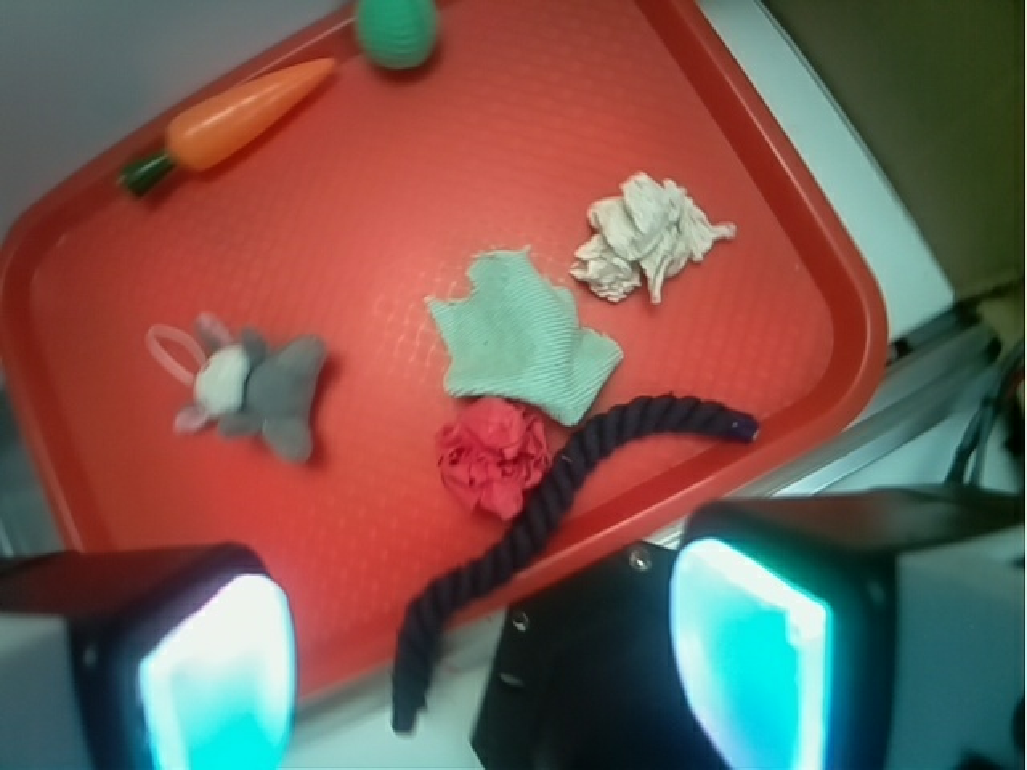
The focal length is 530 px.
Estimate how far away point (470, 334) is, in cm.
24.6
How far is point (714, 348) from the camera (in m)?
0.248
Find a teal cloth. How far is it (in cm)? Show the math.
Position in the image: (519, 344)
Edge pixels: (464, 395), (571, 298)
Size in the image = √((571 − 464)² + (395 − 298)²) = 144 px
Real size ≈ 6.5 cm
Distance = focal length × real size / size in the image = 530 × 6.5 / 144 = 23.9 cm
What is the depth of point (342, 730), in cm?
25.0
